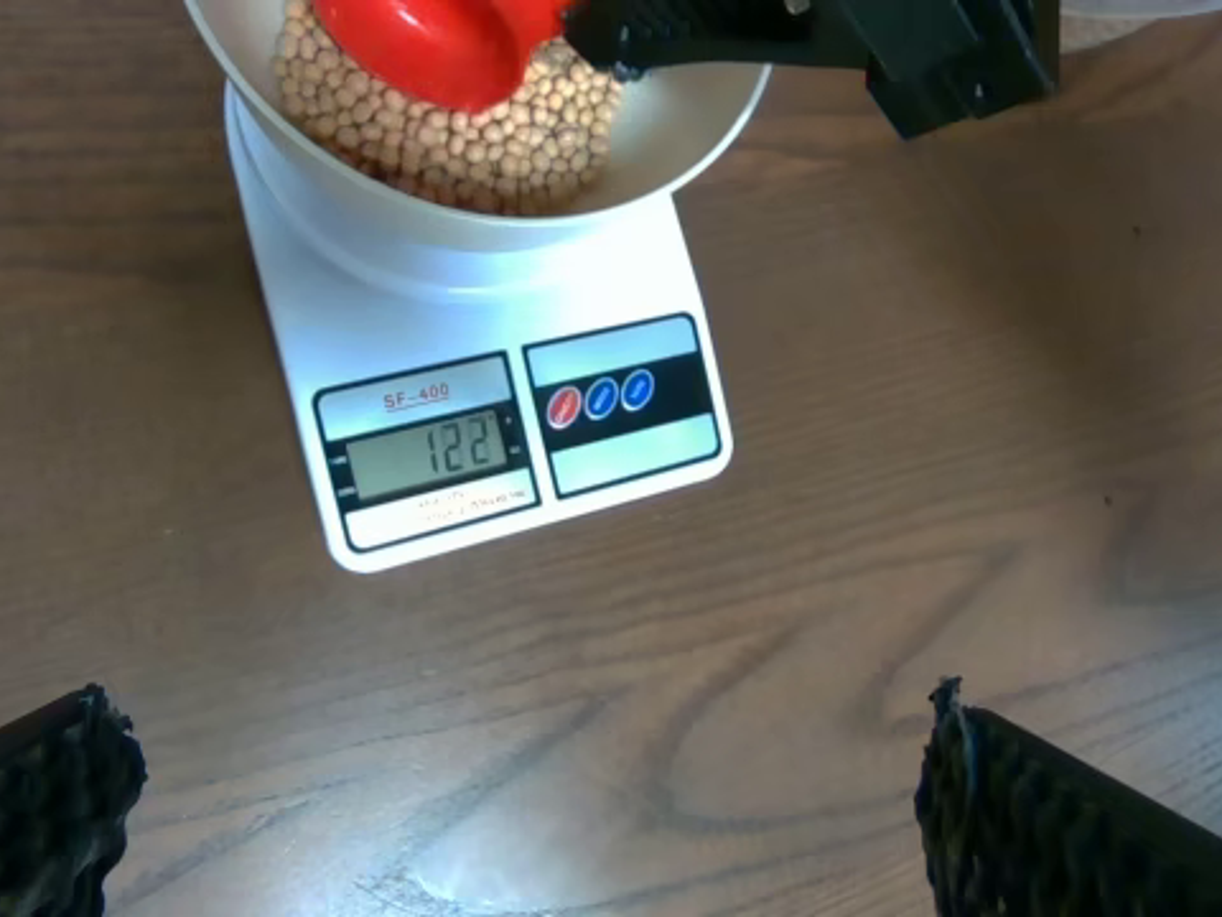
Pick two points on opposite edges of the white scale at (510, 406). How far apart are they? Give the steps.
Real span ≈ 14.9 cm
Edge pixels: (274, 337), (680, 236)
Span in pixels = √((680 - 274)² + (337 - 236)²) = 418 px
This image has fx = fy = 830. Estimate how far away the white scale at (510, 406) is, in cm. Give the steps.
Depth = focal length × real span / span in pixels = 830 × 14.9 / 418 = 29.6 cm
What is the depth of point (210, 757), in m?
0.264
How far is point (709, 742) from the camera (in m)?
0.309
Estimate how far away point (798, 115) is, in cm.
35.8
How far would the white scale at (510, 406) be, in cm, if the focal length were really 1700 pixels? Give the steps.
Depth = focal length × real span / span in pixels = 1700 × 14.9 / 418 = 60.6 cm
